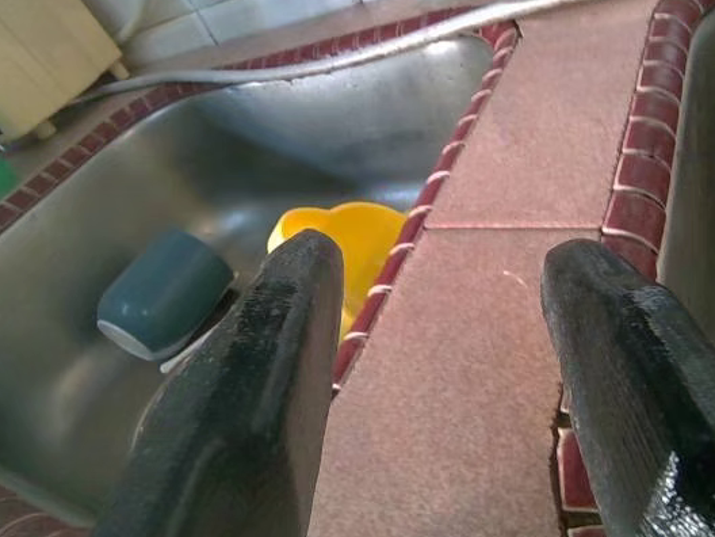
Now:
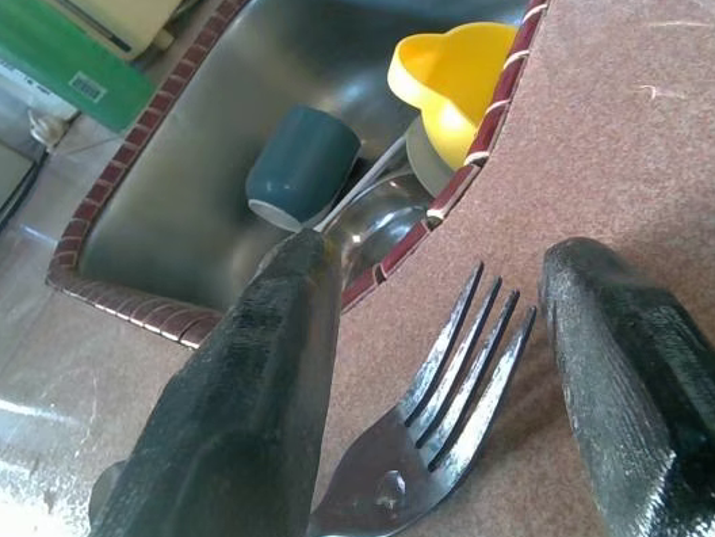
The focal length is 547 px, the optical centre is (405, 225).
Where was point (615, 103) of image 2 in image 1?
[452, 370]
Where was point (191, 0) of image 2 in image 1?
[88, 96]
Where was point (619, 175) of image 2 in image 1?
[445, 449]
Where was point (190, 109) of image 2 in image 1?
[54, 211]
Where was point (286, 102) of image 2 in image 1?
[164, 218]
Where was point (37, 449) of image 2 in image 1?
out of view
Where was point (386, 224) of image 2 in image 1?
hidden
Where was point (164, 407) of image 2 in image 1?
on the gripper
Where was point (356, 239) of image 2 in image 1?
hidden
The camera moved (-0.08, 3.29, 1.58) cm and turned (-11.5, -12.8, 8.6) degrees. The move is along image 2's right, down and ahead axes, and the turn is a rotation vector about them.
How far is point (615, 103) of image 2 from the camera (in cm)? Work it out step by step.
In image 1: (452, 370)
Lens distortion: small
With the camera's turn undone = (452, 370) rotated by (11.5, 12.8, -8.6) degrees = (590, 243)
Parallax in y = 243 - 103 = 140 px
Pixels from centre = 243 - 225 = 18 px
Depth = (focal length * move down - pixels from centre * move ahead) / parallax = (547 * 3.29 - 18 * 1.58) / 140 = (1799.63 - 28.44) / 140 = 1771.19 / 140 = 12.7 cm
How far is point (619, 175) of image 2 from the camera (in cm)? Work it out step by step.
In image 1: (445, 449)
Lens distortion: small
With the camera's turn undone = (445, 449) rotated by (11.5, 12.8, -8.6) degrees = (591, 319)
Parallax in y = 319 - 175 = 144 px
Pixels from centre = 319 - 225 = 94 px
Depth = (focal length * move down - pixels from centre * move ahead) / parallax = (547 * 3.29 - 94 * 1.58) / 144 = (1799.63 - 148.52) / 144 = 1651.11 / 144 = 11.5 cm
